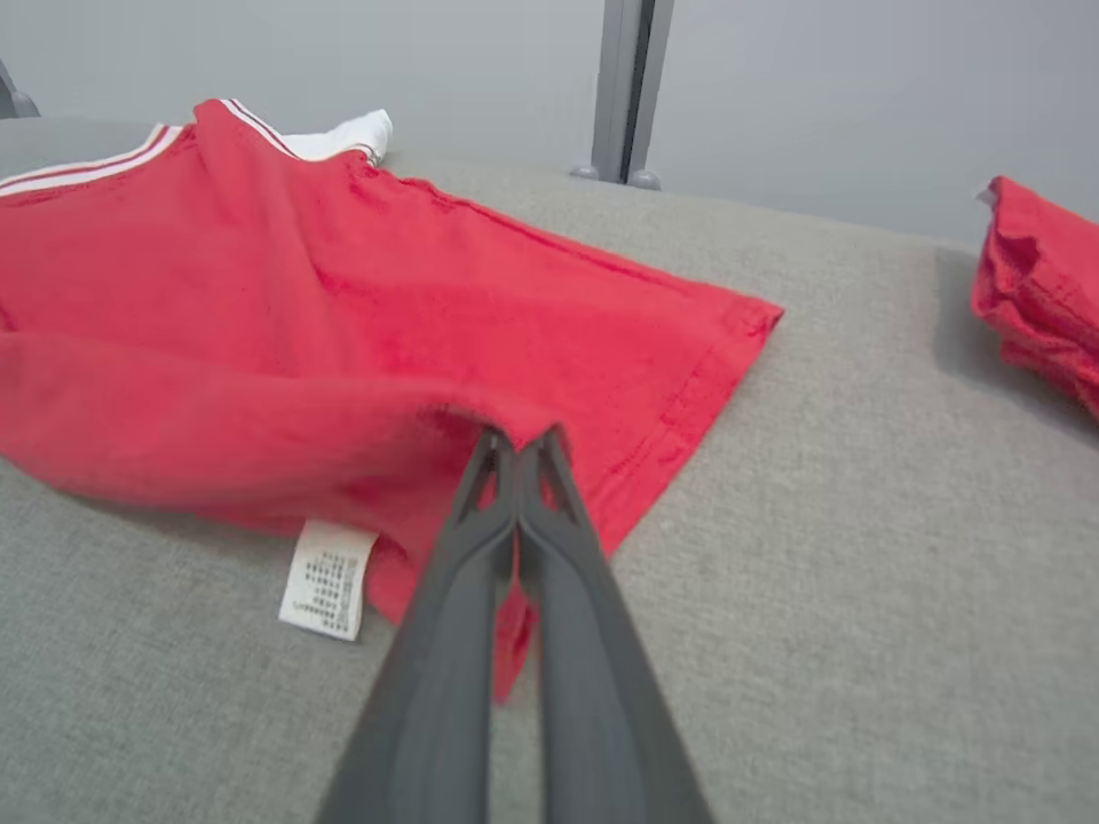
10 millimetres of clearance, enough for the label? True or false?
False
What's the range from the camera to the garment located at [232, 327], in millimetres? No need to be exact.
About 240 millimetres
